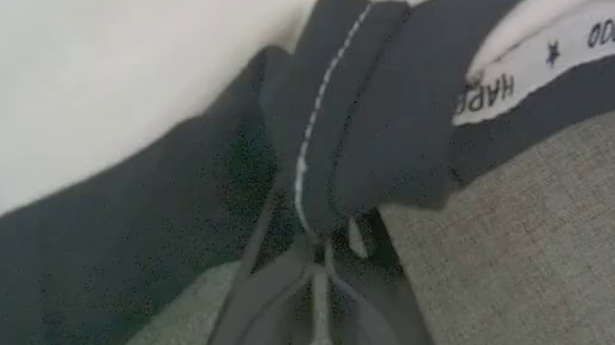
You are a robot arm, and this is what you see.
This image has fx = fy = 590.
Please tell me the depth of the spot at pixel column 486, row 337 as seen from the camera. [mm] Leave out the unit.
143
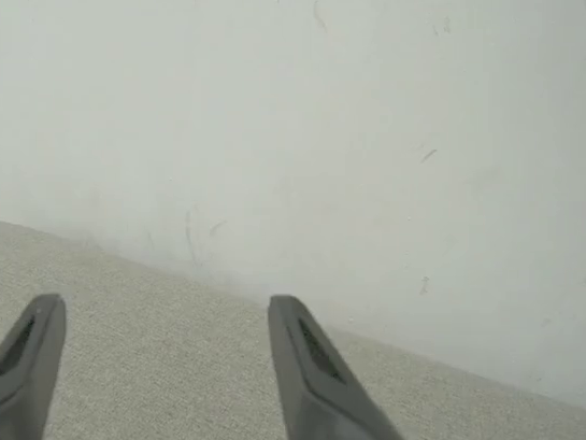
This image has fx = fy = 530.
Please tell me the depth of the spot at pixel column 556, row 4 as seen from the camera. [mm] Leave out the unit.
438
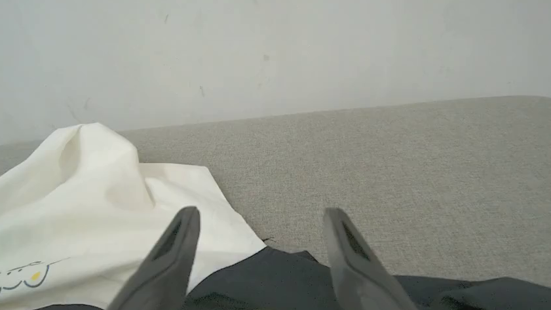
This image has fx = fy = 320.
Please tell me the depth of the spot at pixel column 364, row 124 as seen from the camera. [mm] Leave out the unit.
427
